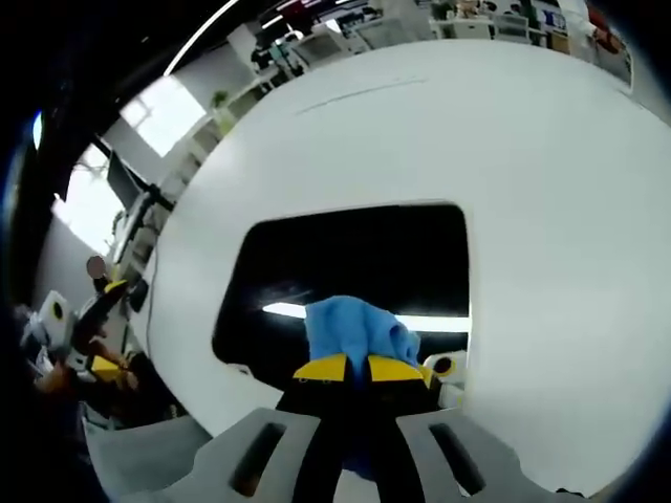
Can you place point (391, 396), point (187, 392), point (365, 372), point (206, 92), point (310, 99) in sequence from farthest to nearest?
point (206, 92), point (310, 99), point (187, 392), point (365, 372), point (391, 396)

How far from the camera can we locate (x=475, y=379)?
3.88 inches

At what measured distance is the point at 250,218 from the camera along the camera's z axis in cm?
26.9

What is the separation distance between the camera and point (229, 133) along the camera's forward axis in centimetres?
70.4

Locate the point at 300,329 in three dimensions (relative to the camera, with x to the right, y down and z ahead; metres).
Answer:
(-0.036, 0.054, 0.156)

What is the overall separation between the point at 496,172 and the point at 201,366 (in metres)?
0.36

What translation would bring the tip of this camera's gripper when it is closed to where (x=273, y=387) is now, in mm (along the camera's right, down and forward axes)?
(-70, 45, 14)

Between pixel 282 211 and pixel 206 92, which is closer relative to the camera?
pixel 282 211

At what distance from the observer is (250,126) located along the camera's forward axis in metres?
0.57

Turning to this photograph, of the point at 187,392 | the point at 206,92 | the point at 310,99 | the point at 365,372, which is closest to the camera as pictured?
the point at 365,372

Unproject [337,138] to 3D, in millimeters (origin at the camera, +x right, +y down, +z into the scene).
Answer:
(-17, -166, 280)

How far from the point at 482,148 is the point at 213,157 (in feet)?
2.48

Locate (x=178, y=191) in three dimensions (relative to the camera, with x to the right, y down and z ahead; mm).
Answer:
(-3450, -1335, 3367)

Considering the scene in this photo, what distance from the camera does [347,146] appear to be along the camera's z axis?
0.26 meters

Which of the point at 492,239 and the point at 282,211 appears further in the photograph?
the point at 282,211

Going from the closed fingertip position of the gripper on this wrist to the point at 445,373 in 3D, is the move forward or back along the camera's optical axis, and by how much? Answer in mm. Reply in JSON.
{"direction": "back", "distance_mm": 23}

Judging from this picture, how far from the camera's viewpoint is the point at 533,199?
13.0 cm

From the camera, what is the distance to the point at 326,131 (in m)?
0.30

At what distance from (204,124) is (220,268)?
15.961ft

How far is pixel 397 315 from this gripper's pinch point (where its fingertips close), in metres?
0.03

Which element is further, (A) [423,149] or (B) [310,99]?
(B) [310,99]

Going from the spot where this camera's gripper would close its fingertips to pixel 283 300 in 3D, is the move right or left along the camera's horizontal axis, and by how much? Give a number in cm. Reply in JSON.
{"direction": "left", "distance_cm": 6.5}

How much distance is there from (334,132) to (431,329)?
0.966ft

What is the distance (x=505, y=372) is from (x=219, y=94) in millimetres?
4688

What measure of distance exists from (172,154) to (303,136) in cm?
487.2

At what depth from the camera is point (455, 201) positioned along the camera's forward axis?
0.16m

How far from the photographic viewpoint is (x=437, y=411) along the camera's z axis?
0.06m
